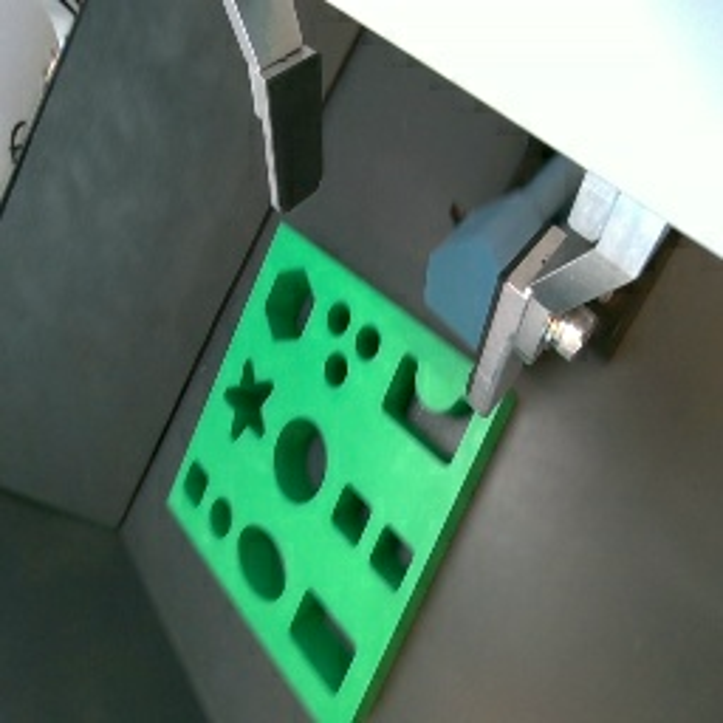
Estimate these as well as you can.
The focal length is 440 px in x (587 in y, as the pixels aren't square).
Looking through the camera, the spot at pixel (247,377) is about 16.1 in away.
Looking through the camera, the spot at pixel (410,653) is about 13.8 in away.
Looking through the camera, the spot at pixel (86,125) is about 16.3 in away.
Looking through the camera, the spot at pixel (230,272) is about 18.7 in away.
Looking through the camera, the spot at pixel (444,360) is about 12.5 in away.
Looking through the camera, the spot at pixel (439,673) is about 13.3 in away.
